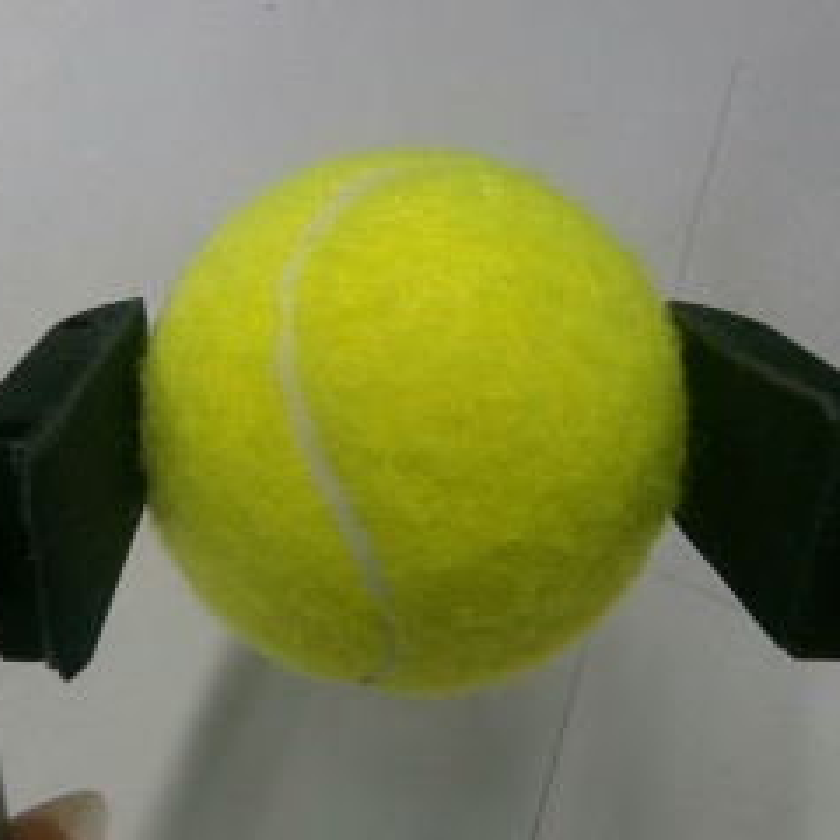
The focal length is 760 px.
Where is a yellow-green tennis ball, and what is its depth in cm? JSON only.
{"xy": [411, 376], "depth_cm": 7.6}
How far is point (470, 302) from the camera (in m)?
0.077
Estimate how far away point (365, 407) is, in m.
0.077
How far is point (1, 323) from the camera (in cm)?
18.7
